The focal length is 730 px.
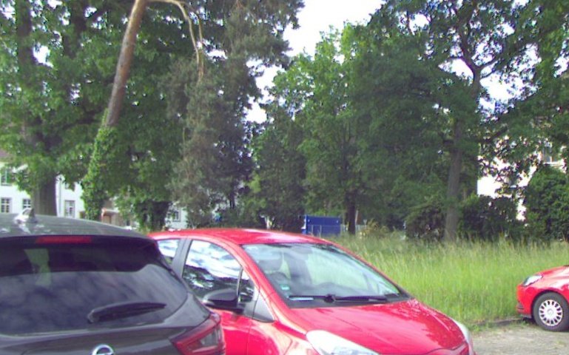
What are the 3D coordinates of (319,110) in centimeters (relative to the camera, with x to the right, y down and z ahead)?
(256, -474, 5469)

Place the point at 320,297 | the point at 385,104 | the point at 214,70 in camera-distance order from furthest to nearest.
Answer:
the point at 385,104
the point at 214,70
the point at 320,297

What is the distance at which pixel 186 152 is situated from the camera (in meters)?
25.8

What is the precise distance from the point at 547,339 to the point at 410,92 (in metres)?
25.1

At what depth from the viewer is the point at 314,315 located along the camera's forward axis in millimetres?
4938

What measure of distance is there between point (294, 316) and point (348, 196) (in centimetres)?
5471

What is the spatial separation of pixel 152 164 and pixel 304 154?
2901cm

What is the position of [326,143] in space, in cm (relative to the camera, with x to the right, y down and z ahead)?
(342, -268, 6009)

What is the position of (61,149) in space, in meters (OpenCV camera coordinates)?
(-9.29, -1.10, 30.51)

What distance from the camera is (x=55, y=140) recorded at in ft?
103

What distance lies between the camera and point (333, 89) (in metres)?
54.3

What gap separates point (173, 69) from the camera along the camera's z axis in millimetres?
27501

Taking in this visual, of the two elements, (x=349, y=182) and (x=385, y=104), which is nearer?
(x=385, y=104)

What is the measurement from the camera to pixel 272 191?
191 feet

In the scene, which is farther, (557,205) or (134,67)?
(557,205)

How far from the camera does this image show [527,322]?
471 inches

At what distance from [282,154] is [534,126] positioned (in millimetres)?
29422

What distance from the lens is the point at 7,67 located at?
28.9 meters

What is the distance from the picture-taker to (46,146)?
31.1m

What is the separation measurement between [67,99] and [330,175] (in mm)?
34255

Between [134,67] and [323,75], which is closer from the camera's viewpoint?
[134,67]

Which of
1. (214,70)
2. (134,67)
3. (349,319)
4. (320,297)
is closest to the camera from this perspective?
(349,319)

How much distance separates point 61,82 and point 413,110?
16.6 m
